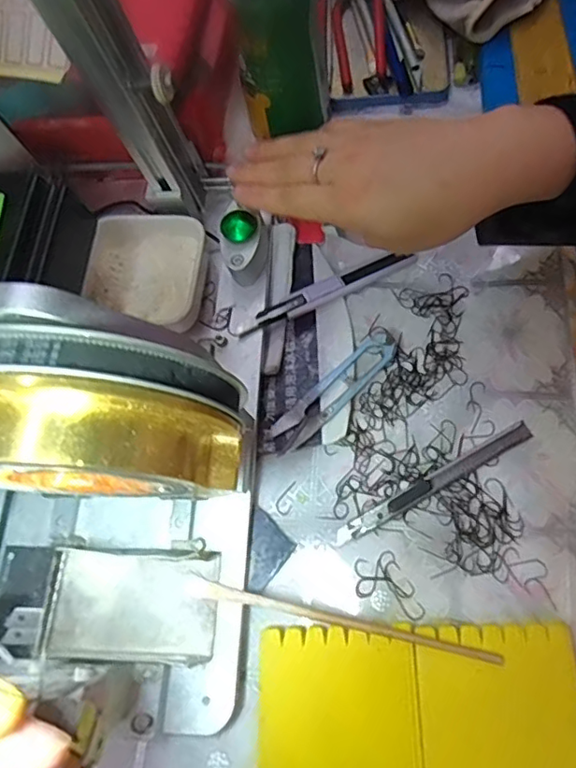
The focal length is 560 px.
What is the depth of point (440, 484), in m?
0.328
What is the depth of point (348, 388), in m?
0.346
